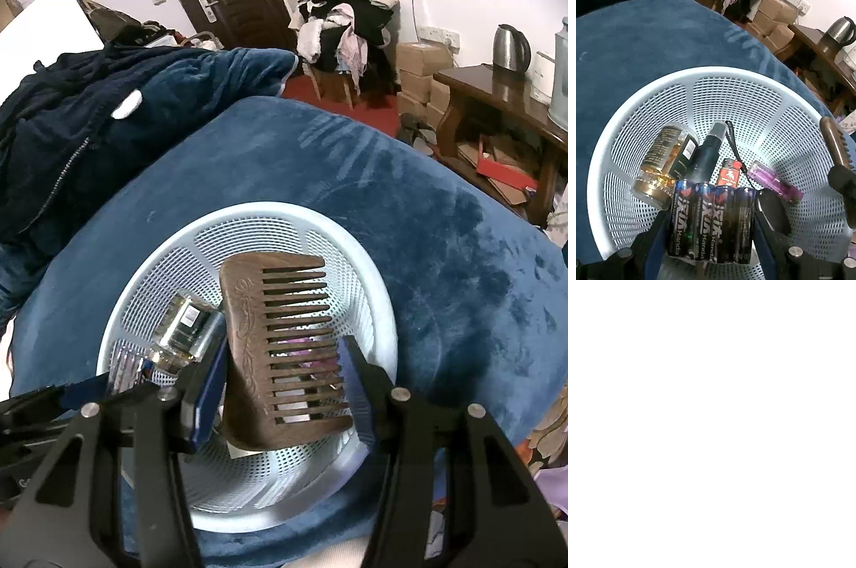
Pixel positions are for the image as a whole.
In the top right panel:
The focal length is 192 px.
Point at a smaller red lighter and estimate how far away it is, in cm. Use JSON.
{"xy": [729, 173], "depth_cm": 21.4}
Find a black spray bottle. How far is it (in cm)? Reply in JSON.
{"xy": [707, 159], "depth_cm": 20.9}
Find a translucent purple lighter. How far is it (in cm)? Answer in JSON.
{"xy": [775, 183], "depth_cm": 22.5}
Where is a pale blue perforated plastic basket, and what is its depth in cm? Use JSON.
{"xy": [744, 91], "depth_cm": 21.9}
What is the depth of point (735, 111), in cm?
23.9
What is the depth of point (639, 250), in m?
0.076
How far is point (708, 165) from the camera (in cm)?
20.8
